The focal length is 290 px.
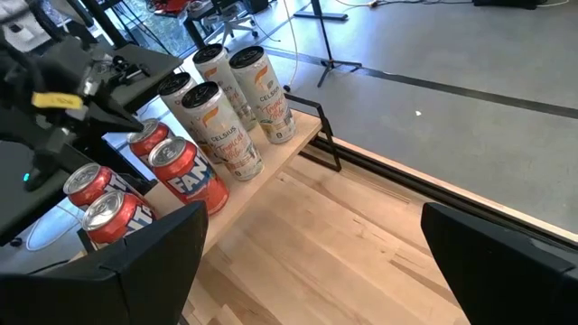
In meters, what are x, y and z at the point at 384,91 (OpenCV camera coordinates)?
(0.642, -0.511, 2.087)

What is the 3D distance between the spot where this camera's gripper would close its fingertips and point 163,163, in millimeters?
312

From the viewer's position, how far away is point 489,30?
2.171 meters

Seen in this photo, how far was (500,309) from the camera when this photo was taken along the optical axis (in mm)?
74

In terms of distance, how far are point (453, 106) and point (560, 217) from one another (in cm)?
82.2

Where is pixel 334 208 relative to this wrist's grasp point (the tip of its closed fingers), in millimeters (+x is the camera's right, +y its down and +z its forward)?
(67, 68, 457)

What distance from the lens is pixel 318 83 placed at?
7.885ft

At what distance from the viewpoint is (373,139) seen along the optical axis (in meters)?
1.825

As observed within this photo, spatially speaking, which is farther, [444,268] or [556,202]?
[556,202]

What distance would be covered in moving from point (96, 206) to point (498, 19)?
2.838 metres

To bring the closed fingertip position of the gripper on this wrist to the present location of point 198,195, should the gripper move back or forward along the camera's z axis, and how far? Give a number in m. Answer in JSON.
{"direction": "forward", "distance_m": 0.297}

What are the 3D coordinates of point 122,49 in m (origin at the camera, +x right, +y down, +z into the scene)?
(-0.689, -0.457, 1.162)

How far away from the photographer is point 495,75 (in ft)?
6.076

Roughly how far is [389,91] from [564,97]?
949mm

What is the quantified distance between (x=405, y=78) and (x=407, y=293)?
6.455ft

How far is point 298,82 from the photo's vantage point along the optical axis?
2.524 meters

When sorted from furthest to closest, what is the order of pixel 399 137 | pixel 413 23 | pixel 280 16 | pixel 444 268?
pixel 280 16, pixel 413 23, pixel 399 137, pixel 444 268

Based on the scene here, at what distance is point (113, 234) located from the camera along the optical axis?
0.334 m

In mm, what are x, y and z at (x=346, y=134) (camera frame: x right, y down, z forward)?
(343, -186, 1931)

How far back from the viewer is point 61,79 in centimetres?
32.4

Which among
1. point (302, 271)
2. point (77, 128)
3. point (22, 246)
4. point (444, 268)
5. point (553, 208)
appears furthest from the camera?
point (22, 246)

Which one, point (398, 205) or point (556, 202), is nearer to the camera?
point (398, 205)

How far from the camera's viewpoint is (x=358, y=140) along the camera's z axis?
6.089 ft

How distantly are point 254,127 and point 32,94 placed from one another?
12.61 inches

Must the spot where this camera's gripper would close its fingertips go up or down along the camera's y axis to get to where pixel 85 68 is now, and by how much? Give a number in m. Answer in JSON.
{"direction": "up", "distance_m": 0.129}

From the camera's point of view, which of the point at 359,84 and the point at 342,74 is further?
the point at 342,74

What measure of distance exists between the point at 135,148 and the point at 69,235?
7.240ft
